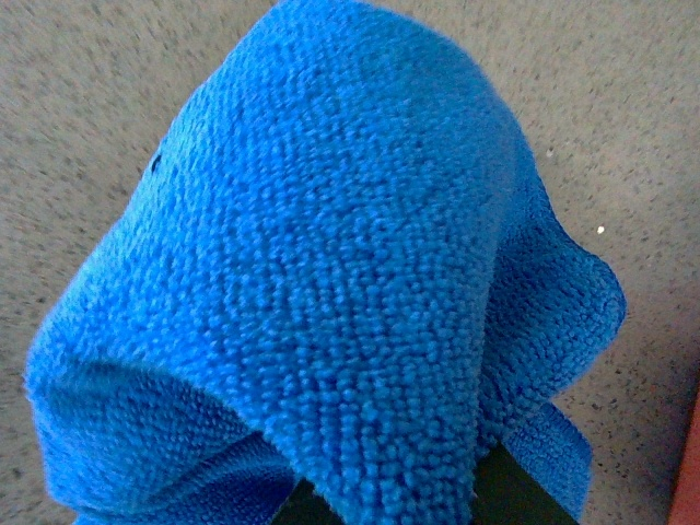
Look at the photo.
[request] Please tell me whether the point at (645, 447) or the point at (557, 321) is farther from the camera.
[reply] The point at (645, 447).
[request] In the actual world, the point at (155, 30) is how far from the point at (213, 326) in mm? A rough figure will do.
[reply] Approx. 231 mm.
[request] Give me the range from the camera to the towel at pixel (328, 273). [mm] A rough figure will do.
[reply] Approx. 62 mm.
